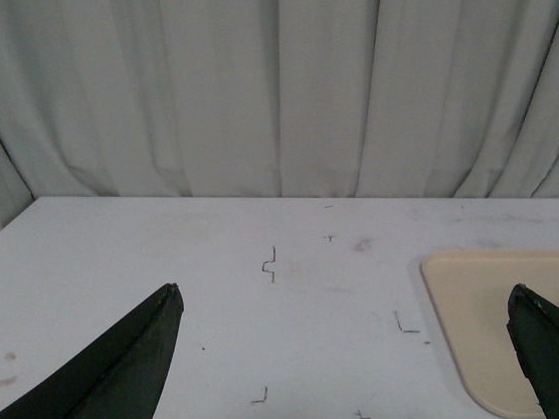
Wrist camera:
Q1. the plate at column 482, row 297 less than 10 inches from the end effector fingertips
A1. no

